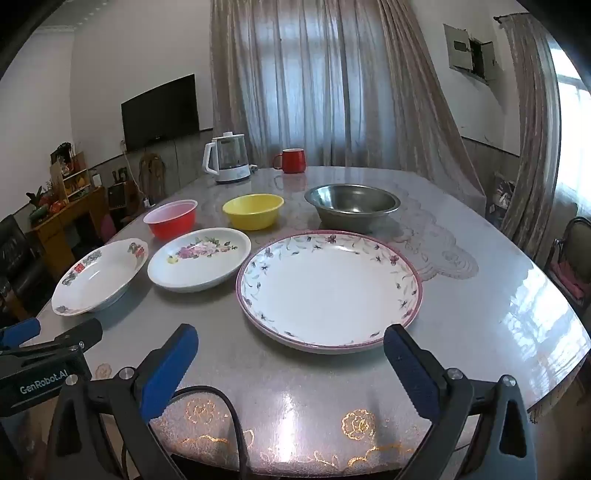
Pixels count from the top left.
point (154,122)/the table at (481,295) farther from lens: Point (154,122)
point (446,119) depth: 131.8 cm
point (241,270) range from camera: 25.4 cm
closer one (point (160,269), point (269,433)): Point (269,433)
